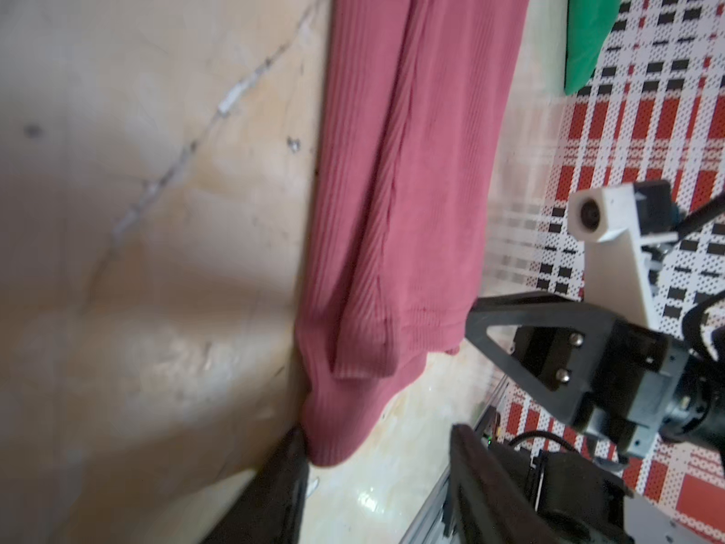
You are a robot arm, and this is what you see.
what depth is the spot at (x=45, y=204) at
(in cm)
That's 4.4 centimeters.
how far between the spot at (x=306, y=229) and the spot at (x=340, y=390)
(in cm)
~4.7 centimeters
Tell me which of the spot at (x=212, y=27) and the spot at (x=418, y=508) sits nearer to the lens.
Looks like the spot at (x=212, y=27).
Okay, the spot at (x=340, y=390) versus the spot at (x=184, y=474): which one's closer to the camera?
the spot at (x=184, y=474)
